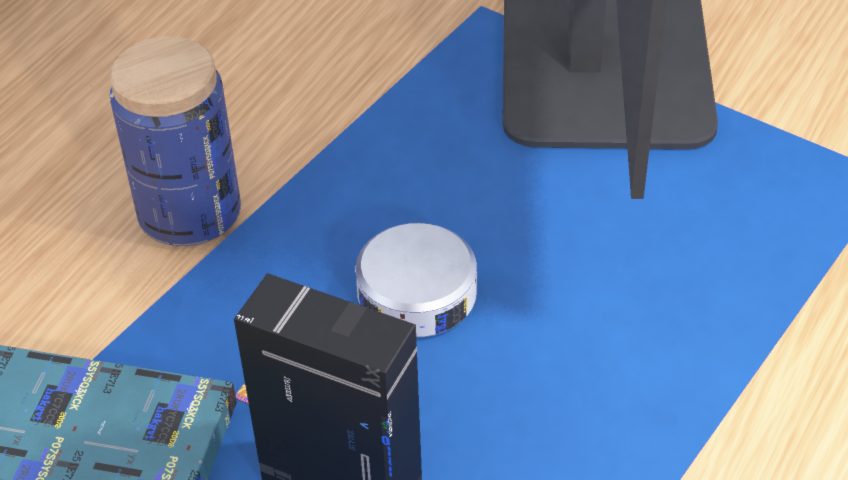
depth at the jar @ 175,140:
1025 mm
camera-to-can @ 418,276 distance:
1033 mm
viewer distance to the surface at 373,206:
1131 mm
the surface at 682,291 observed depth:
1065 mm
closer one (the surface at 838,291, the surface at 363,452):
the surface at 363,452
distance the can @ 418,276 to the jar @ 175,140:
192 mm
distance camera to the surface at 619,154:
1165 mm
range the surface at 619,154 to the surface at 736,174:
91 mm
